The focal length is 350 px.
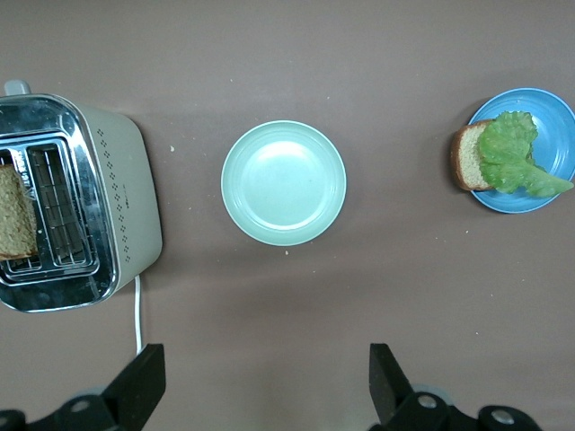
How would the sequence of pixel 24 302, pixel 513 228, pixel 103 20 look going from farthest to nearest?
pixel 513 228 → pixel 103 20 → pixel 24 302

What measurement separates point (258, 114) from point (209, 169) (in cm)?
11.9

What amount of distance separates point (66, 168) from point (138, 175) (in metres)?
0.125

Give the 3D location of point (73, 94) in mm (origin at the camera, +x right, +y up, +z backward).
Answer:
(-343, 197, -544)

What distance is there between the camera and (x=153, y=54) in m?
0.538

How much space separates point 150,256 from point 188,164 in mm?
158

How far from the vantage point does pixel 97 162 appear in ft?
1.293

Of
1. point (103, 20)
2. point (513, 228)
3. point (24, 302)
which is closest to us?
point (24, 302)

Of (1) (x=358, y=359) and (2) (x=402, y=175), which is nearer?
(2) (x=402, y=175)

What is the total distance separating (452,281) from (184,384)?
51.8 cm

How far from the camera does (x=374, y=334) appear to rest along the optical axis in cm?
62.5

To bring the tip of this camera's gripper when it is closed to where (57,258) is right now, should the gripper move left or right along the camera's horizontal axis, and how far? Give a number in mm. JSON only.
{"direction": "left", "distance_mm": 261}

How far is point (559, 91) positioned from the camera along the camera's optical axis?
1.854 feet

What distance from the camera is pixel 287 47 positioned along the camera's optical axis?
1.778 feet

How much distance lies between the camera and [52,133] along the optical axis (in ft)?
1.237

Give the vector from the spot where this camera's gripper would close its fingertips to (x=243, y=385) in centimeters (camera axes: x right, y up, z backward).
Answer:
(-7.5, -24.4, -47.2)

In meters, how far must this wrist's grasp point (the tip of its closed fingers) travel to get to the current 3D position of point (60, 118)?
0.363

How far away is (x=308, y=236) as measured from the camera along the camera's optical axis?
0.574 metres

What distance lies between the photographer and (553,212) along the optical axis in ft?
1.961

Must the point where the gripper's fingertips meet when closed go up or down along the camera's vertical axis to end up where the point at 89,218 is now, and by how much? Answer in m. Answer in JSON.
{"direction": "up", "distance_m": 0.063}

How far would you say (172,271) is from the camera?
596 mm

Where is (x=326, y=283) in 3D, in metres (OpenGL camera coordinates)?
(0.063, -0.112, -0.607)

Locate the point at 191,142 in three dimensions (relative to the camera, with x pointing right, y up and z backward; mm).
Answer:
(-159, 125, -562)

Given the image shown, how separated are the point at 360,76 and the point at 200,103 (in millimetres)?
258

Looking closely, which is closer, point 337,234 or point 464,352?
point 337,234

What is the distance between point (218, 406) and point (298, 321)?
0.223 meters
